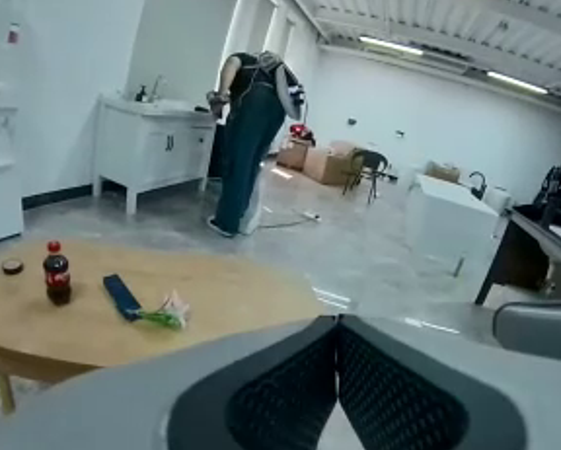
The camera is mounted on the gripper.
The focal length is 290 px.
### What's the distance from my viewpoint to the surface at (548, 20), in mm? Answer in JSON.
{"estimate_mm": 1856}

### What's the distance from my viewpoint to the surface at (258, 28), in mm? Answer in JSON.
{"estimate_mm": 3674}

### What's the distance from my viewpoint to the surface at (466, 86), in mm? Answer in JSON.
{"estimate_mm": 3829}

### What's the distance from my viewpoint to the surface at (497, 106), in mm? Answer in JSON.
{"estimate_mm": 3729}

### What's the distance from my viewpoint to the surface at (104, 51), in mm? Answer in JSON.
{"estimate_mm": 1855}

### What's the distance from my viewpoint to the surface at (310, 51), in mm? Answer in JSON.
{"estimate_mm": 4593}

